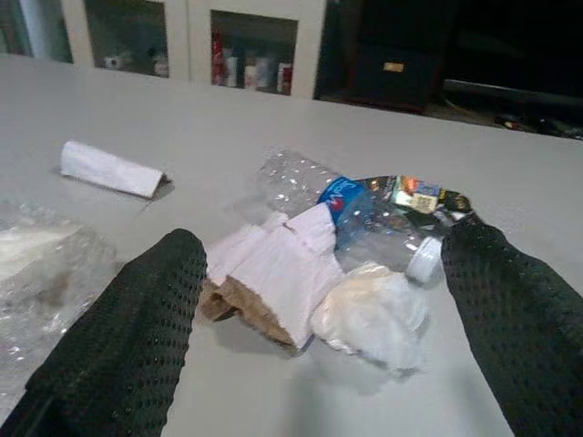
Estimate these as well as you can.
To place the torn white paper bag @ (86, 163) at the trash, which direction across the image would it travel, left or right?
A: right B: left
Answer: A
The torn white paper bag @ (86, 163): which way does the bottle have to move to get there, right or left?
A: left B: right
Answer: A
On the screen, to get to the bottle, which vertical direction does the trash need to take?
A: down B: up
Answer: B
I'm curious, is the torn white paper bag @ (86, 163) wider than 7 cm?
A: Yes B: No
Answer: B
In camera depth, does carrying the torn white paper bag @ (86, 163) to the trash take it farther from the lens or closer to the lens?
A: farther B: closer
Answer: B
Robot gripper fingers open to 3 cm: is the trash too wide to fit between them?
A: No B: Yes
Answer: B
To bring the bottle over to the torn white paper bag @ (86, 163), does the robot need to move it down or up in the image?
A: down B: up
Answer: B
